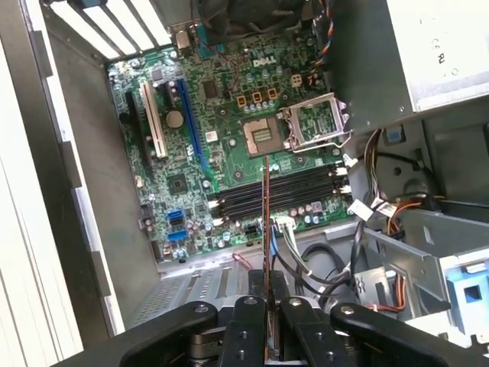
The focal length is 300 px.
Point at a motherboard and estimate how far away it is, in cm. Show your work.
Pixel: (204, 110)
Opposite edges: (128, 157), (337, 112)
Size in the image = √((337 − 128)² + (157 − 112)²) = 214 px
Actual size ≈ 24.4 cm
Depth = focal length × actual size ÷ size in the image = 300 × 24.4 ÷ 214 = 34.2 cm
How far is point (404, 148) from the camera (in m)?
0.367
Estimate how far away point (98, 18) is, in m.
0.269
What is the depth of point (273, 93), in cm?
34.8
